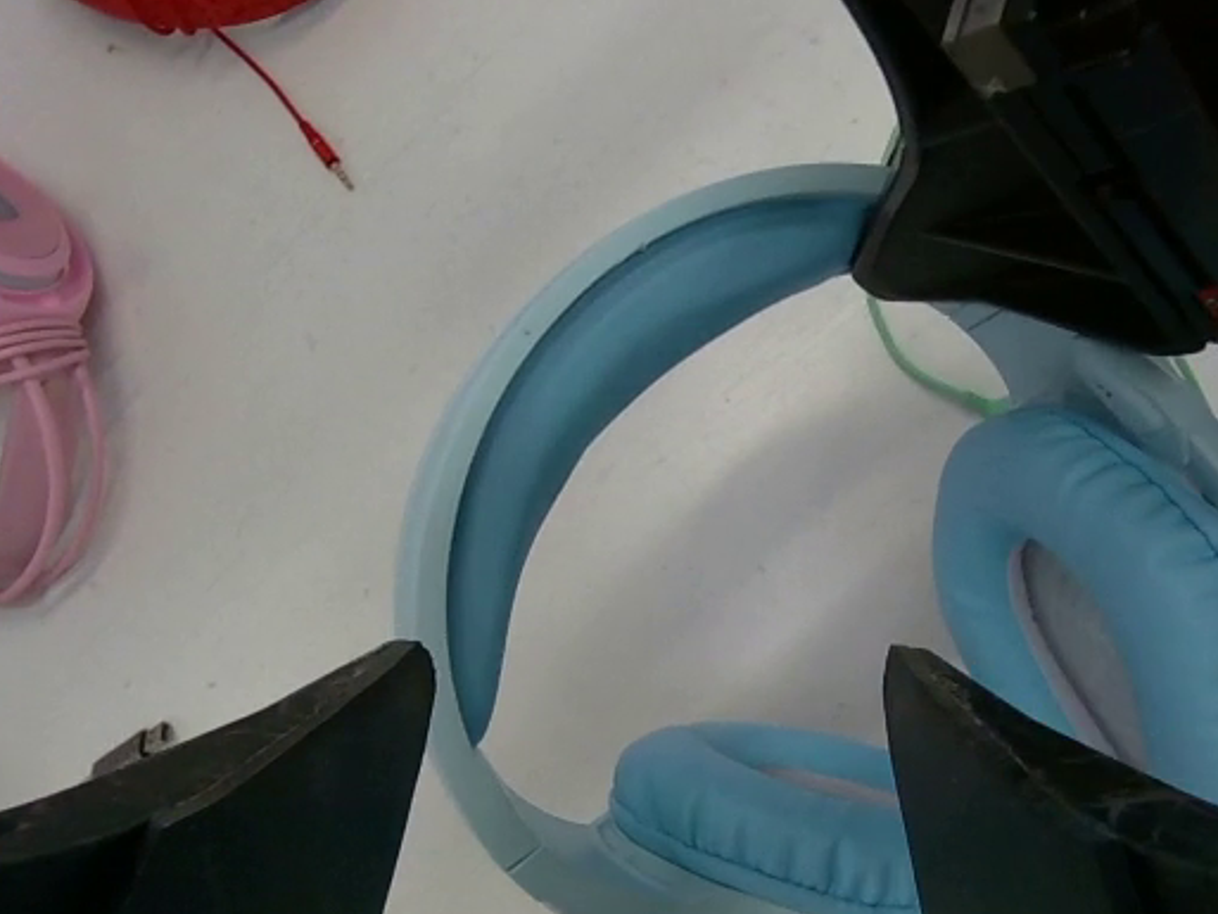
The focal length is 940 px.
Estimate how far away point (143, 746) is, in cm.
44.4
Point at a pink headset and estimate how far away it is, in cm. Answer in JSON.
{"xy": [17, 259], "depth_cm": 39.3}
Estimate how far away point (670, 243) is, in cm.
18.3
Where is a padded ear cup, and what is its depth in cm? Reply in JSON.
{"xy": [718, 798], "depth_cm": 19.7}
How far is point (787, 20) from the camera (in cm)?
38.2
